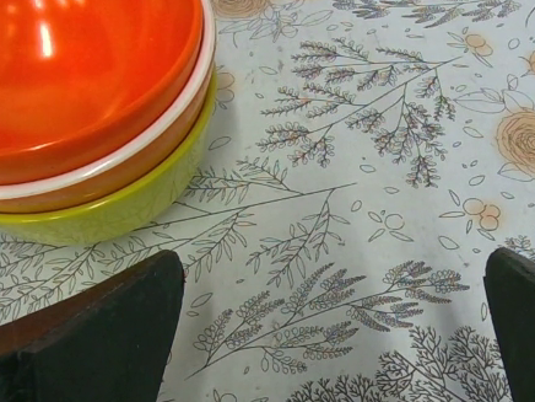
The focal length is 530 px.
Approach-axis distance from fingertips to the yellow-green bowl at column 101, row 220, please. Use m. -> 0.026 metres
Am I to the right of the yellow-green bowl at column 101, row 220, meaning I should slide left? Write 1 for yes and 0 for no. -> 1
